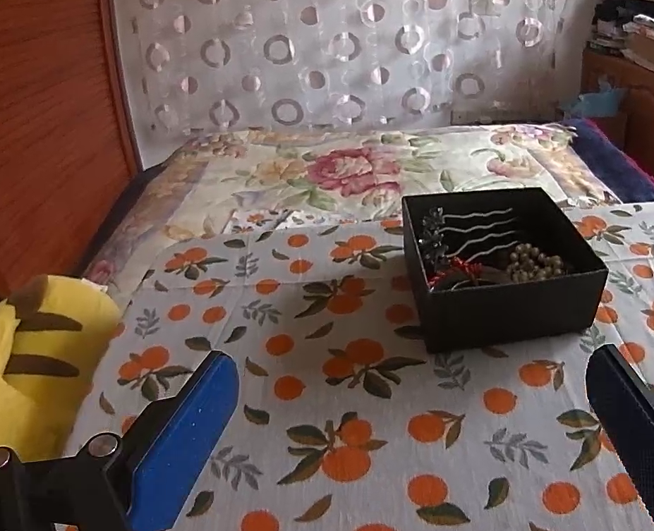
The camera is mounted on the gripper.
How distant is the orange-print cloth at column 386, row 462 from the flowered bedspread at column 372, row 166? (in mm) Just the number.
1056
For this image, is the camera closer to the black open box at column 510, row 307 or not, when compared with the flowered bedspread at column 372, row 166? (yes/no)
yes
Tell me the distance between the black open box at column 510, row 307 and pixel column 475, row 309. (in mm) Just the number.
24
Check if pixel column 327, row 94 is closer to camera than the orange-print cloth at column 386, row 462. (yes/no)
no
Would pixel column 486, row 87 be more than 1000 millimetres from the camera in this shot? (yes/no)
yes
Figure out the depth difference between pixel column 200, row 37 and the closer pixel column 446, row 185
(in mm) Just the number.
795
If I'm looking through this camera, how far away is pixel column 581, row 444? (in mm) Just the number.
207
